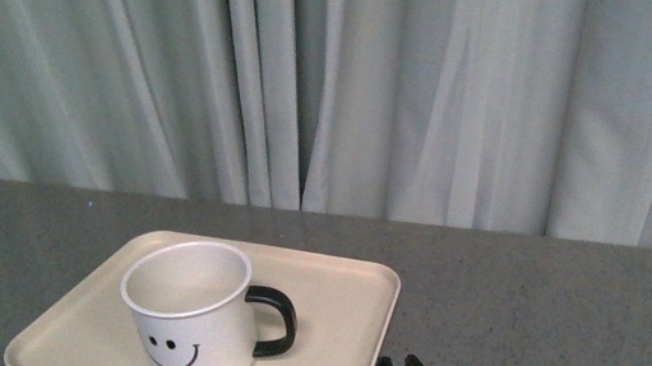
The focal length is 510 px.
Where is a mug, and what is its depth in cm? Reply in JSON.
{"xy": [188, 292], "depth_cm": 42.7}
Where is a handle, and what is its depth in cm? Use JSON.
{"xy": [262, 295], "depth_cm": 37.5}
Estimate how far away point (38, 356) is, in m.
0.434
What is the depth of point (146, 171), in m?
0.692
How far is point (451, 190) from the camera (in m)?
0.580
